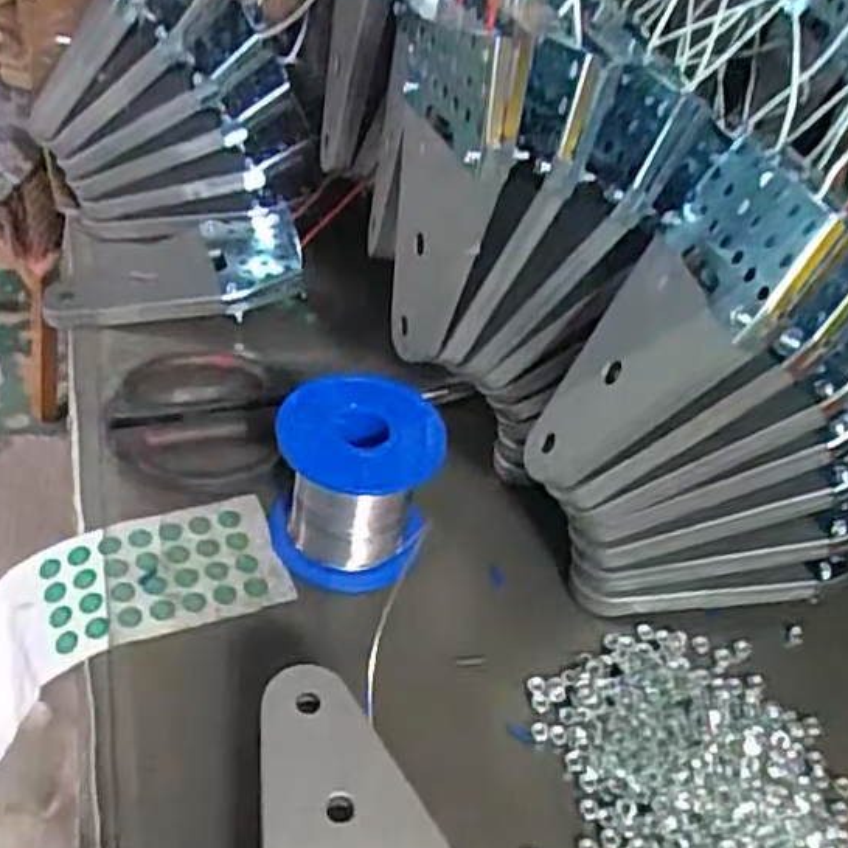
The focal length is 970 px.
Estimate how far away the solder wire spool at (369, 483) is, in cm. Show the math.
Edge pixels: (358, 374), (358, 593)
Real size ≈ 8.9 cm
Size in pixels = 593 − 374 = 219 px
Distance = focal length × real size / size in pixels = 970 × 8.9 / 219 = 39.4 cm
